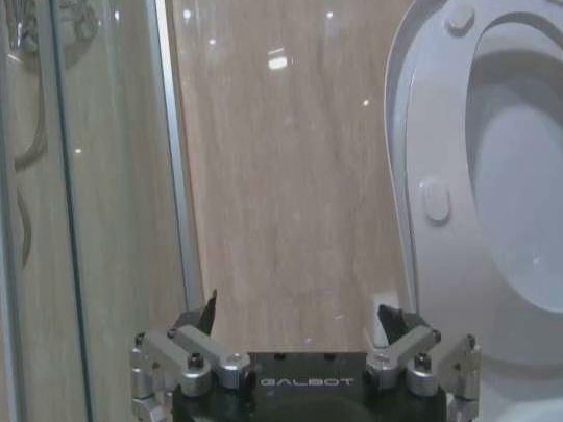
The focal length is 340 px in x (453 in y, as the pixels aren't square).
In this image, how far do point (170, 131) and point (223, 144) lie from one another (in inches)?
5.05

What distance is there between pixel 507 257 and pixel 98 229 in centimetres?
63.5

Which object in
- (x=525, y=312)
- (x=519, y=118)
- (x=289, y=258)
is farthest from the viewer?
(x=289, y=258)

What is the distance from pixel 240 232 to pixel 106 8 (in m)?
0.436

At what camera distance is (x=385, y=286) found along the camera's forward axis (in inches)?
30.64

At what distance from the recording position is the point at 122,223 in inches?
25.07

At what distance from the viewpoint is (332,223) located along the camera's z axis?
801 mm

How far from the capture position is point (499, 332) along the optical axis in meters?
0.394

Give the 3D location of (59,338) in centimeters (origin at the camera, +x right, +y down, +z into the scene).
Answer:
(-29.1, 12.5, 45.1)

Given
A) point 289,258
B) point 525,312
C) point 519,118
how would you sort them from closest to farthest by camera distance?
point 525,312
point 519,118
point 289,258

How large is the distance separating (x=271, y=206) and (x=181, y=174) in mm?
226

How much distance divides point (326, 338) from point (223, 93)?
51.1cm

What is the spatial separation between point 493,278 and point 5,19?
629 mm

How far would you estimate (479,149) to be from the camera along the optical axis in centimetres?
52.7

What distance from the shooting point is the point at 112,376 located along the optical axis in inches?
22.40

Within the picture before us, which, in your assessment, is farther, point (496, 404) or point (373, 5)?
point (373, 5)

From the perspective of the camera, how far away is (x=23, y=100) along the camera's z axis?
1.368 feet

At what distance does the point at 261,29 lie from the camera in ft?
2.828

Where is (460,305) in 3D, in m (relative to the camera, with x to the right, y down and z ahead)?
(0.209, 0.083, 0.393)

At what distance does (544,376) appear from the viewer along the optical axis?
40.2cm

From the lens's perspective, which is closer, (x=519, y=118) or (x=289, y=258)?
(x=519, y=118)

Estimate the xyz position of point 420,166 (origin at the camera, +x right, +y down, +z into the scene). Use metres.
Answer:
(0.176, -0.043, 0.427)

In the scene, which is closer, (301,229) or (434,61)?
(434,61)
